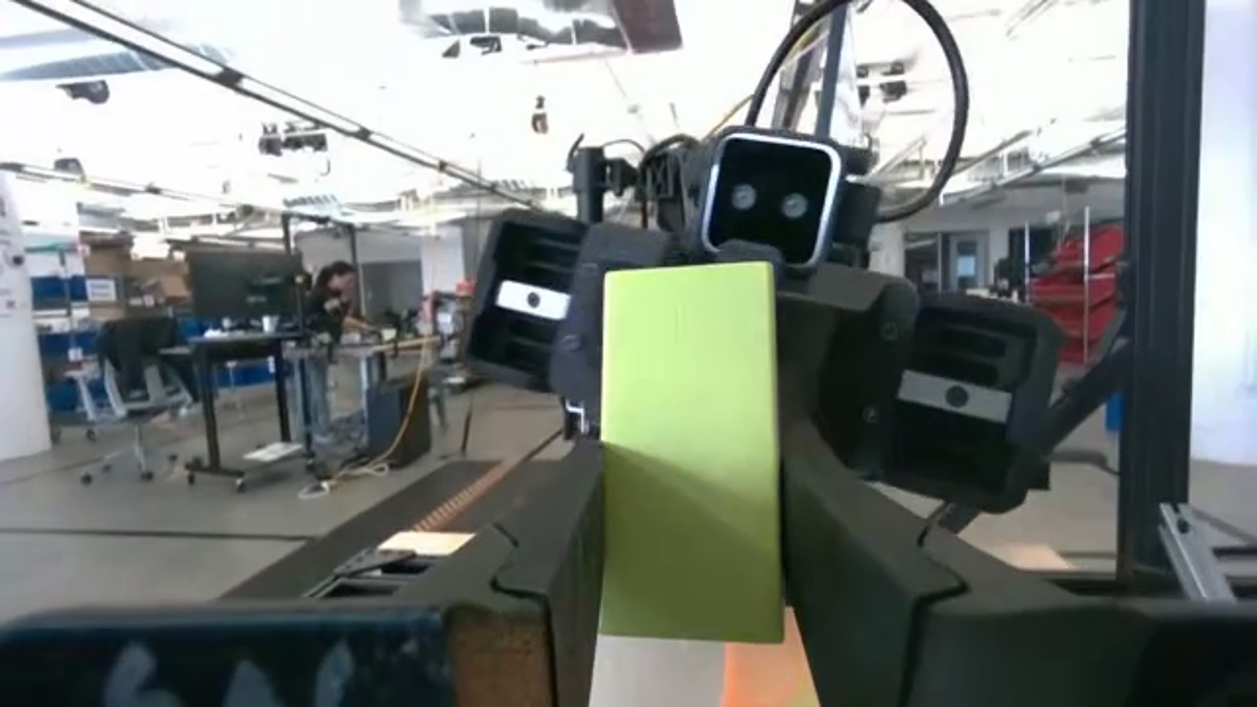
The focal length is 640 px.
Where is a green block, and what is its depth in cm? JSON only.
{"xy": [692, 580], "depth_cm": 9.8}
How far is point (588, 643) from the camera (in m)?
0.084
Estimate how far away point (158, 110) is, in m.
4.761
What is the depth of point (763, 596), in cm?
9.6
